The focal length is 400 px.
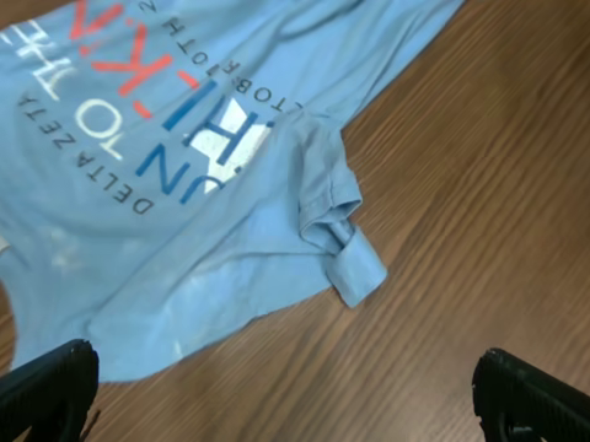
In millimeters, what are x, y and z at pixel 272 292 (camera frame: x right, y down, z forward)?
(-18, 55, 307)

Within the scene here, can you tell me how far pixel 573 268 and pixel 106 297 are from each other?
1.227 feet

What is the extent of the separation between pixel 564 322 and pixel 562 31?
280mm

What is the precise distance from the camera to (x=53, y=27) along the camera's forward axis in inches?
13.76

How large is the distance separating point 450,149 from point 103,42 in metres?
0.319

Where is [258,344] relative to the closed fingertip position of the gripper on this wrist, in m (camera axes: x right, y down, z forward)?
(-0.025, 0.058, 0.202)

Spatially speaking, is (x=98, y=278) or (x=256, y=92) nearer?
(x=98, y=278)

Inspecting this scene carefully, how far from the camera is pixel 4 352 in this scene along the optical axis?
11.11 inches

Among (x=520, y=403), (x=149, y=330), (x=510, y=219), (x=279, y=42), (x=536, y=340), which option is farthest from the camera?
(x=279, y=42)

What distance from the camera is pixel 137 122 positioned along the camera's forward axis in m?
0.333

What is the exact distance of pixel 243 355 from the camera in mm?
294

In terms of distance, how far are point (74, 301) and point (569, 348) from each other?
384 mm

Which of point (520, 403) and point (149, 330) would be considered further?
point (149, 330)

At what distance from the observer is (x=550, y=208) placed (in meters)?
0.343

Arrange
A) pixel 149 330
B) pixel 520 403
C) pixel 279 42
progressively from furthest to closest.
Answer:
pixel 279 42 → pixel 149 330 → pixel 520 403

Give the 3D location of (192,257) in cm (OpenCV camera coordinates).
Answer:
(-7.9, 2.8, 30.7)

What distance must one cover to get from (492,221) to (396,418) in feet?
0.577

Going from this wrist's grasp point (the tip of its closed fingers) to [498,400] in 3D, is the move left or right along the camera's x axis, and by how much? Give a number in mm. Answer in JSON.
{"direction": "right", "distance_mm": 46}

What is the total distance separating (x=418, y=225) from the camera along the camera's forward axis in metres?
0.330

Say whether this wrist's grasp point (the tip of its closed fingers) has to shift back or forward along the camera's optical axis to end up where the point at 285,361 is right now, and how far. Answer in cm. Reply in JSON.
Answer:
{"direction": "forward", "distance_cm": 20.0}

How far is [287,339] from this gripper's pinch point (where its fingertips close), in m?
0.212

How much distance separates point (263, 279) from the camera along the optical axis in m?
0.308

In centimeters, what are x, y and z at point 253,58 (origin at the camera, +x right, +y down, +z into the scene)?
(-3.7, -14.6, 35.7)

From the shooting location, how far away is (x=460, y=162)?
34.7 centimetres

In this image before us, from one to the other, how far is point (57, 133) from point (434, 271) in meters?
0.329

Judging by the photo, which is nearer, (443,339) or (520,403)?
(520,403)

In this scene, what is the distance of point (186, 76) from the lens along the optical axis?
34.7 cm
